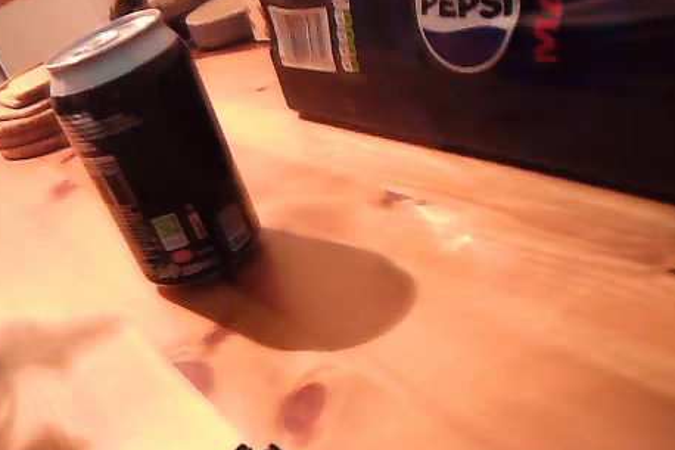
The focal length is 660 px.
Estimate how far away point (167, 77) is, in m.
0.272
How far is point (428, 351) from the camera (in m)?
0.231
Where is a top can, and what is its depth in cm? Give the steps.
Position in the image: (111, 52)
Endpoints: (51, 81), (164, 25)
Size in pixels = √((164 − 51)² + (81 − 25)²) = 126 px
Physical size ≈ 5.2 cm
Distance from the camera = focal length × physical size / size in pixels = 660 × 5.2 / 126 = 27.2 cm
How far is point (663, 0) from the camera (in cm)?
20.7
